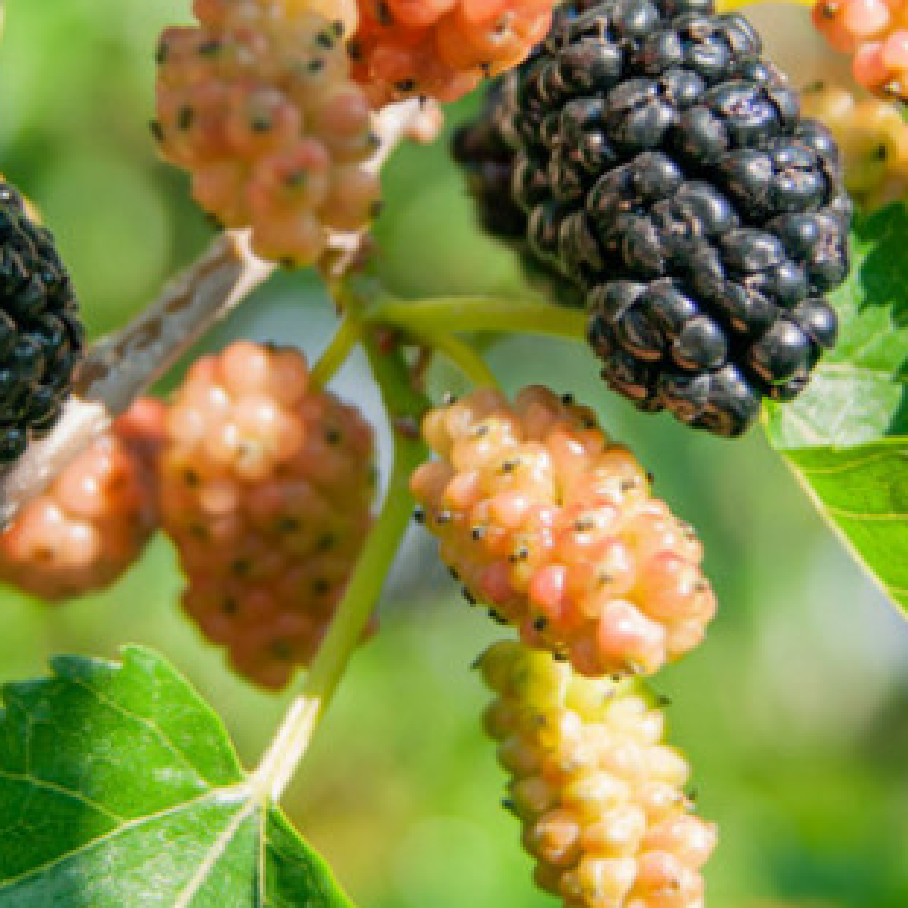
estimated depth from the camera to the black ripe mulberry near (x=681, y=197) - 6 inches
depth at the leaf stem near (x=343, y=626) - 6 inches
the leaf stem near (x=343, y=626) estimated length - 1 inch
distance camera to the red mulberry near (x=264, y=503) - 6 inches
